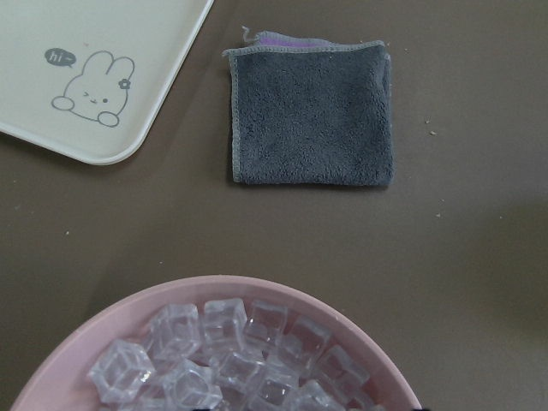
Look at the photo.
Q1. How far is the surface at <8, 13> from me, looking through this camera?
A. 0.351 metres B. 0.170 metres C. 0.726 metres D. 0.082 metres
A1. A

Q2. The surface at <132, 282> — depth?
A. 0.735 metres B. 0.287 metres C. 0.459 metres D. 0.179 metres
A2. B

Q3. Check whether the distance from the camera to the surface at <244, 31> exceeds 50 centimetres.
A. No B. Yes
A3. A

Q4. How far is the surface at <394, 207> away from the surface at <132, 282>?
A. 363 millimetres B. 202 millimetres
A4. B

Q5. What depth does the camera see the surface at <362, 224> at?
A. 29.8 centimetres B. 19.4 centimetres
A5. A

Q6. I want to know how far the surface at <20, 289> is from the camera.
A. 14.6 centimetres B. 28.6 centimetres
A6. B

